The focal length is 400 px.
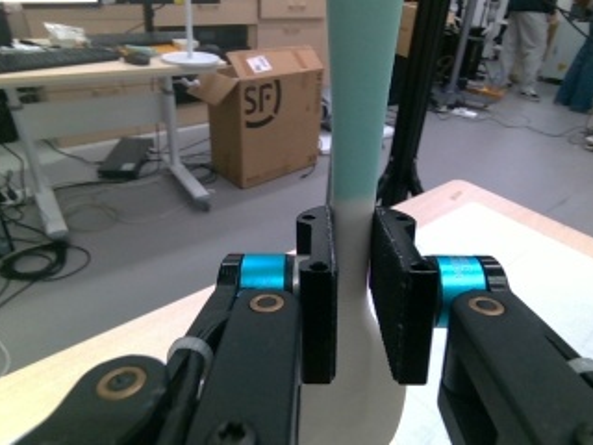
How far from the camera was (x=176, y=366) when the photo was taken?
61 mm

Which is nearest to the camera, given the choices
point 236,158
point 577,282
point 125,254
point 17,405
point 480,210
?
point 17,405

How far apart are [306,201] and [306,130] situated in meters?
0.424

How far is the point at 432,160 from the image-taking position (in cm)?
248.6

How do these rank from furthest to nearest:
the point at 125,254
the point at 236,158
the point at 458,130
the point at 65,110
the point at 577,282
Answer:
the point at 458,130, the point at 236,158, the point at 65,110, the point at 125,254, the point at 577,282

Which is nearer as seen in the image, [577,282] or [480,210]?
[577,282]

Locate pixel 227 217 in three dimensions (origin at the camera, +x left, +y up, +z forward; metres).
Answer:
(0.306, 0.021, 1.801)

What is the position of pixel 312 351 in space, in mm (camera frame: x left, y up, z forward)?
(-3, -25, 79)

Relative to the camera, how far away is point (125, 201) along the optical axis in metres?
1.871

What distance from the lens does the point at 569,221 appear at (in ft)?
6.317

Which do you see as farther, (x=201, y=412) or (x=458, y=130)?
(x=458, y=130)

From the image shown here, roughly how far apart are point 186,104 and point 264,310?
9.201ft

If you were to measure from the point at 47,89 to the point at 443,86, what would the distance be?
305.9cm

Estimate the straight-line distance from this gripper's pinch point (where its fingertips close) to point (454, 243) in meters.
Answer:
0.525

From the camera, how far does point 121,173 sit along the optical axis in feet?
6.696

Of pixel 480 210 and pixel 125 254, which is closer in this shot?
pixel 480 210

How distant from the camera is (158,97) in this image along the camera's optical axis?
1.868 meters

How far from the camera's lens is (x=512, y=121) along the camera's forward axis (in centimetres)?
328.0

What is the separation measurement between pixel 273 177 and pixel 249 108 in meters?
0.422

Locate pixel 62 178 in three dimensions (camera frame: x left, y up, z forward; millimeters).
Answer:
(1148, 214, 2013)

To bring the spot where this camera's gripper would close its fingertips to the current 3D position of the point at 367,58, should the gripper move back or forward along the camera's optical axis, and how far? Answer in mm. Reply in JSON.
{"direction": "back", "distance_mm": 28}

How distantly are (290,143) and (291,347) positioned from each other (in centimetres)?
210.1

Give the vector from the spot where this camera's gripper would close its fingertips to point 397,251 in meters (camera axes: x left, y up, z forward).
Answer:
(-0.006, 0.002, -0.031)

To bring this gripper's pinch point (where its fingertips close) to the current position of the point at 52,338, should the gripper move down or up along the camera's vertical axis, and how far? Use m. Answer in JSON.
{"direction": "down", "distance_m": 0.331}

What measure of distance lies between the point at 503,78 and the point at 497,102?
0.458 meters

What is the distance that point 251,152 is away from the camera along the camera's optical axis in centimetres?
196.2

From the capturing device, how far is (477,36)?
385.4cm
